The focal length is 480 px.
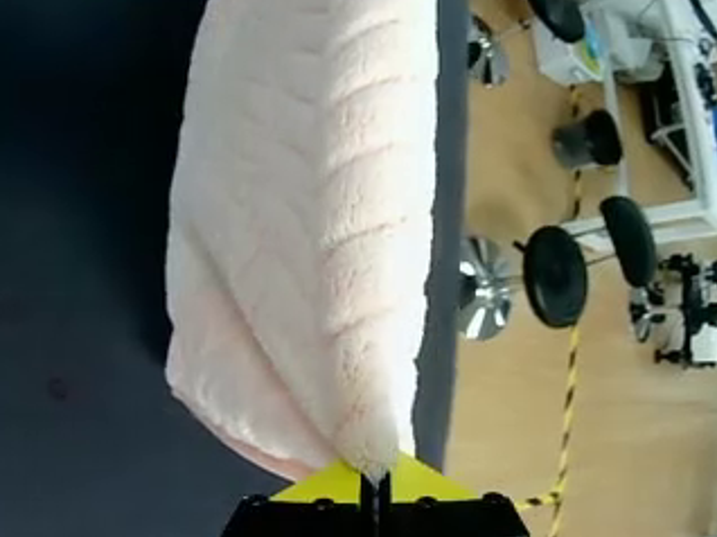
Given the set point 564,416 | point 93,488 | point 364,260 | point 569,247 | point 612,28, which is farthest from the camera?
point 612,28

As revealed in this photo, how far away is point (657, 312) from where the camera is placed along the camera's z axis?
7.126 ft

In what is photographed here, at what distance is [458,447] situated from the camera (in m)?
1.455

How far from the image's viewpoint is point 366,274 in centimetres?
10.7

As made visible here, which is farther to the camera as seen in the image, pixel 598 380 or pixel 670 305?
pixel 670 305

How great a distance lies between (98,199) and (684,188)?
11.793ft

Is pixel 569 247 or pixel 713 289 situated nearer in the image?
pixel 569 247

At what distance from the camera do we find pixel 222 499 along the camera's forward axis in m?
0.378

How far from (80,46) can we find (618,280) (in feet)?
7.768

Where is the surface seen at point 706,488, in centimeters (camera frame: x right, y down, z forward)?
(274.0, 171.2, 270.0)

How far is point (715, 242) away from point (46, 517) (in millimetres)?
4162

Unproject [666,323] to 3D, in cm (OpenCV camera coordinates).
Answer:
(180.4, 30.8, 235.8)

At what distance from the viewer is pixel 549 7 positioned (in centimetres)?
132.4

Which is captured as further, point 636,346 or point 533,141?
point 636,346

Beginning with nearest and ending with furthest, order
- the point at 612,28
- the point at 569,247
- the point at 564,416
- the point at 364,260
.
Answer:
the point at 364,260
the point at 569,247
the point at 564,416
the point at 612,28

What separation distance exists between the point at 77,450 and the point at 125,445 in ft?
0.140

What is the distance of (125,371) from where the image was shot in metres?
0.353

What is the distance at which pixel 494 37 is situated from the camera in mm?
1780

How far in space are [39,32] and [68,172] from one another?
153 millimetres

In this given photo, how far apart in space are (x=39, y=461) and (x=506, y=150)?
5.816ft

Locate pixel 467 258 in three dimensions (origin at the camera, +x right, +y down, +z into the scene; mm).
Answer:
(357, -35, 1530)

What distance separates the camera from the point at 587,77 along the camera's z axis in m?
1.891

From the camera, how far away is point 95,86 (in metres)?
0.363
